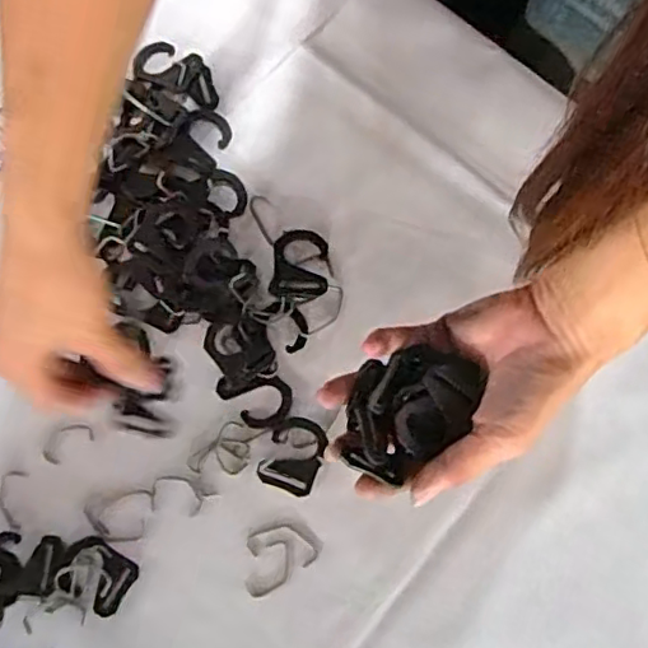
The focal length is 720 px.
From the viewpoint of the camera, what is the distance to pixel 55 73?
11.94 inches

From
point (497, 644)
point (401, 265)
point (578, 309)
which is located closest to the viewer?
point (578, 309)

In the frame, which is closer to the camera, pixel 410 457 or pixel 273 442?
pixel 410 457

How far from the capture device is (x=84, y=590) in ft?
1.344

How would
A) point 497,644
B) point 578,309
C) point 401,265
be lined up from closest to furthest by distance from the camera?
point 578,309
point 497,644
point 401,265

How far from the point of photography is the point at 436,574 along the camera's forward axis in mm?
414

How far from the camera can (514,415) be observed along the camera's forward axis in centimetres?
33.9

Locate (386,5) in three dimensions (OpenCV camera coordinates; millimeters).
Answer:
(44, -223, 515)

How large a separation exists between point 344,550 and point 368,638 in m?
0.050

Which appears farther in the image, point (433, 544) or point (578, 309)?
point (433, 544)

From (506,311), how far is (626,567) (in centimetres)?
17.9

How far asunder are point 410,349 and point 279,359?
4.21 inches

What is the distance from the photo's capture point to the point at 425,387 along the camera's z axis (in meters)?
0.361

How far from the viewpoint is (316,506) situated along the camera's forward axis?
0.422 metres

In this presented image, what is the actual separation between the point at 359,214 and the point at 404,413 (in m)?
0.163

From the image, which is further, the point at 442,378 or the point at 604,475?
the point at 604,475

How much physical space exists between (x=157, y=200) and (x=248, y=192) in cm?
6.0

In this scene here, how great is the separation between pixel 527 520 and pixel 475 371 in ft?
0.372

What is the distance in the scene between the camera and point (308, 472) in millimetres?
425

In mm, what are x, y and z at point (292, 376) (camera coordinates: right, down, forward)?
(-20, 32, 443)

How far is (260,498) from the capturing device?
1.392 ft

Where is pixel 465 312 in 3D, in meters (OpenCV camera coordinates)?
(0.072, -0.006, 0.370)

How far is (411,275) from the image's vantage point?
0.455 meters
